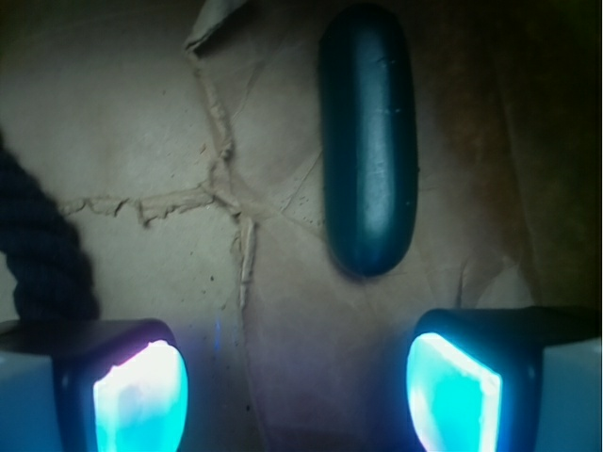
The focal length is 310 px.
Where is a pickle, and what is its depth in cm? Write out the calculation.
Position in the image: (367, 140)
Edge pixels: (323, 142), (417, 138)
Apparent size = sqrt((417 - 323)^2 + (142 - 138)^2) = 94 px
Physical size ≈ 2.6 cm
Distance = focal length * physical size / apparent size = 310 * 2.6 / 94 = 8.6 cm
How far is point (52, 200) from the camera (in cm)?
8.7
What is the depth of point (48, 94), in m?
0.088
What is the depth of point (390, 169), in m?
0.080
